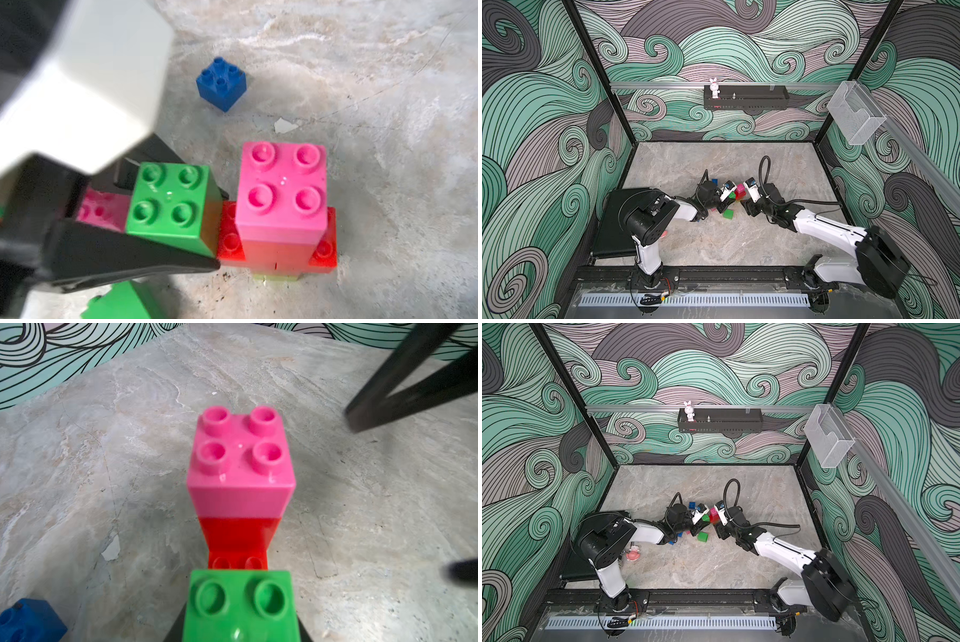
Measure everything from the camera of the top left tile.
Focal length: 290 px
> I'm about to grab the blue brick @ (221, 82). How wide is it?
38 mm
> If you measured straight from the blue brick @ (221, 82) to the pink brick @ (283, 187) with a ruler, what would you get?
172 mm
